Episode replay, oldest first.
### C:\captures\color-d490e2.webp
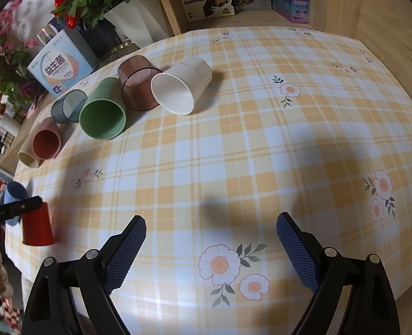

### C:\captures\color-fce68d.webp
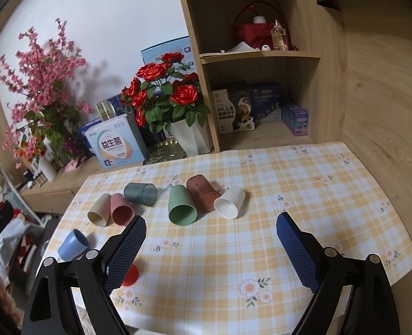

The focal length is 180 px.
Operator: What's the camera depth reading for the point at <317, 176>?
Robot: 475 millimetres.
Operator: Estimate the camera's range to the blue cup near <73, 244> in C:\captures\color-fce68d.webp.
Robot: 372 millimetres.
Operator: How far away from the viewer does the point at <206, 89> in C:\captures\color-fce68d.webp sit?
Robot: 530 millimetres.
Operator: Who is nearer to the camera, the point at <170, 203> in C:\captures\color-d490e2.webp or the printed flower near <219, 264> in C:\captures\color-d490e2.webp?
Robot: The printed flower near <219, 264> in C:\captures\color-d490e2.webp.
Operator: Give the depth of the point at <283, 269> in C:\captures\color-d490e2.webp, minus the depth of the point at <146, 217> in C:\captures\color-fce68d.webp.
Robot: -363 millimetres.
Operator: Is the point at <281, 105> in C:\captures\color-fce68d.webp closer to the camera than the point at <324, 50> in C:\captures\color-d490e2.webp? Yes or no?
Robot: No.
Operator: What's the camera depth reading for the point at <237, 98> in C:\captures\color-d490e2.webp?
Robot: 223 millimetres.
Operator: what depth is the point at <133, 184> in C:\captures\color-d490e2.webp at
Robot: 202 millimetres.
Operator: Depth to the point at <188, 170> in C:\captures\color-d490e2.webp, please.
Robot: 193 millimetres.
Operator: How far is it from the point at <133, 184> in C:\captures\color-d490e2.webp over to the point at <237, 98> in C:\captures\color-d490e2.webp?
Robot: 175 millimetres.
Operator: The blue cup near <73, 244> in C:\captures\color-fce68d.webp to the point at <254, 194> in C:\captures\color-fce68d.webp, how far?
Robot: 559 millimetres.
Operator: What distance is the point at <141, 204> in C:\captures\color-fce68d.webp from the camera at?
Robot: 509 millimetres.
